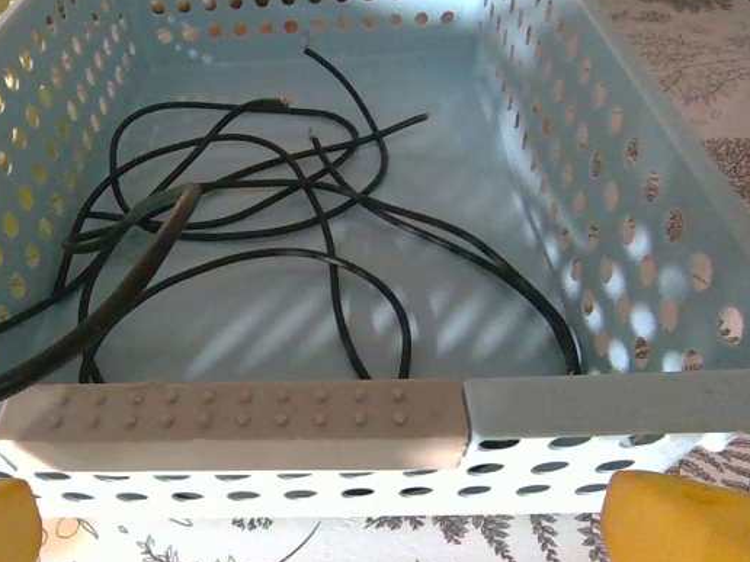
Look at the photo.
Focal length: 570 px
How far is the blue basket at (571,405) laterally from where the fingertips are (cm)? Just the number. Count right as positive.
4.0
